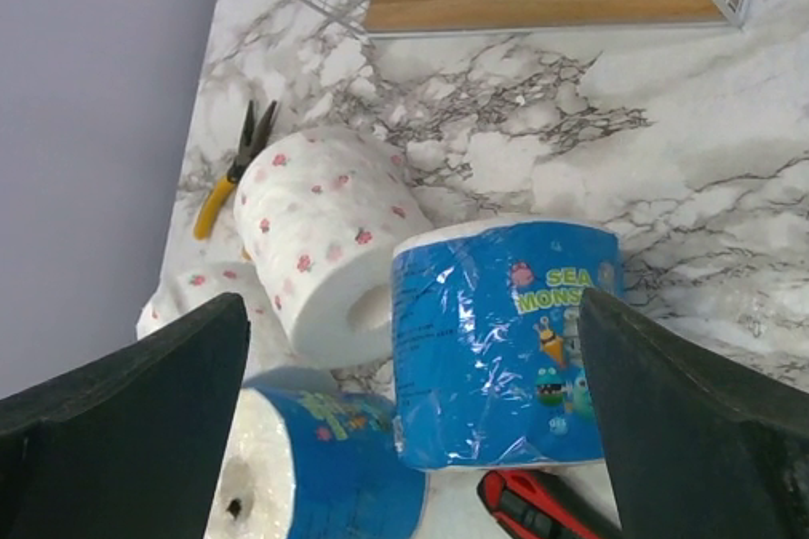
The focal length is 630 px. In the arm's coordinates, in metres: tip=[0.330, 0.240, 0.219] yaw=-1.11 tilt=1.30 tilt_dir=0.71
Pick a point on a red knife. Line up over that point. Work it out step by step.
Red knife: pixel (533, 504)
Where the gripper would land: (714, 368)
Offset right in the picture ≈ -0.096 m
Offset up in the picture ≈ -0.062 m
Picture right, in the arm's axes = (cos(yaw), sin(yaw)) = (cos(-1.11), sin(-1.11)) = (0.445, -0.896)
Picture up, in the arm's axes = (-sin(yaw), cos(yaw)) = (0.896, 0.445)
Move = offset right × picture right + offset up × picture up = -0.096 × (0.445, -0.896) + (-0.062) × (0.896, 0.445) = (-0.098, 0.058) m
New position = tip + move = (0.330, 0.240) + (-0.098, 0.058) = (0.232, 0.298) m
Distance to move = √((-0.098)² + 0.058²) = 0.114 m
Lined up before the move (within 0.02 m)? 0.114 ≥ 0.02, so no
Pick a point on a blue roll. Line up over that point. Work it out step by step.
Blue roll: pixel (493, 395)
Where the gripper would land: (714, 368)
Offset right in the picture ≈ -0.052 m
Offset up in the picture ≈ -0.013 m
Picture right, in the arm's axes = (cos(yaw), sin(yaw)) = (cos(-1.11), sin(-1.11)) = (0.445, -0.896)
Picture up, in the arm's axes = (-sin(yaw), cos(yaw)) = (0.896, 0.445)
Move = offset right × picture right + offset up × picture up = -0.052 × (0.445, -0.896) + (-0.013) × (0.896, 0.445) = (-0.035, 0.041) m
New position = tip + move = (0.330, 0.240) + (-0.035, 0.041) = (0.295, 0.281) m
Distance to move = √((-0.035)² + 0.041²) = 0.054 m
Lined up before the move (within 0.02 m)? 0.054 ≥ 0.02, so no
